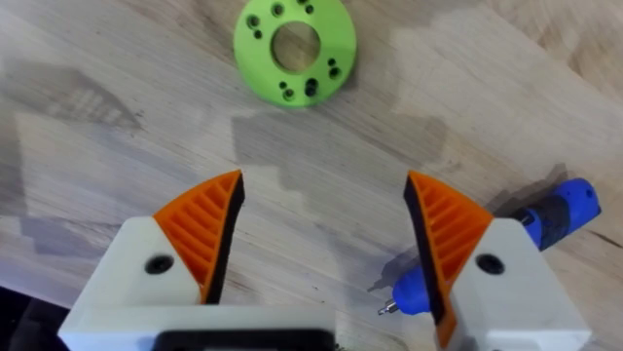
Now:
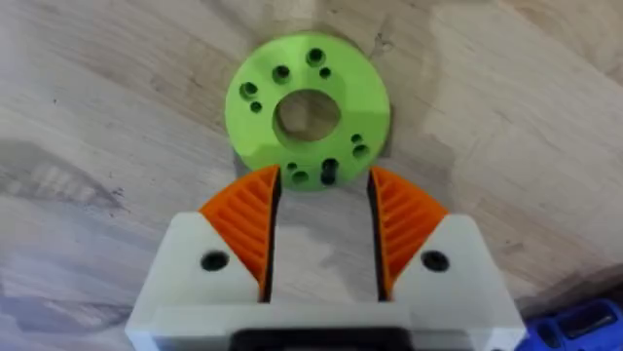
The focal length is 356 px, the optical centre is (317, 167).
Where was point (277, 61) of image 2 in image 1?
[274, 0]
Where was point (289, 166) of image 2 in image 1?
[281, 85]
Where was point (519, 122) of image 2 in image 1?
[451, 58]
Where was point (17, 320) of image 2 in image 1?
[35, 242]
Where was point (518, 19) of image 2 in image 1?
out of view
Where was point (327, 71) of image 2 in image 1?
[311, 8]
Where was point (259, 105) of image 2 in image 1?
[260, 33]
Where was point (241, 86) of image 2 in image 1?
[247, 17]
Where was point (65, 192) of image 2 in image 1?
[96, 114]
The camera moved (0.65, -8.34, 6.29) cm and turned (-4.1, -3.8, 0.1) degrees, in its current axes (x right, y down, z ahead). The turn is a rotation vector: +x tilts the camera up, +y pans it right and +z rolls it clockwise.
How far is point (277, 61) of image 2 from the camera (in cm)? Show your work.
In image 1: (274, 0)
Lens distortion: small
Corrected for the turn = (274, 0) rotated by (4.1, 3.8, -0.1) degrees = (296, -31)
Shift in y = -31 - 61 = -92 px
Pixels from centre = -31 - 167 = -198 px
Depth = (focal length · move down - pixels from centre · move ahead) / shift = (356 · (-8.34) - (-198) · 6.29) / (-92) = (-2969.04 - (-1245.42)) / (-92) = -1723.62 / (-92) = 18.7 cm
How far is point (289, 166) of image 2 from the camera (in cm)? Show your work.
In image 1: (281, 85)
Lens distortion: small
Corrected for the turn = (281, 85) rotated by (4.1, 3.8, -0.1) degrees = (304, 58)
Shift in y = 58 - 166 = -108 px
Pixels from centre = 58 - 167 = -109 px
Depth = (focal length · move down - pixels from centre · move ahead) / shift = (356 · (-8.34) - (-109) · 6.29) / (-108) = (-2969.04 - (-685.61)) / (-108) = -2283.43 / (-108) = 21.1 cm
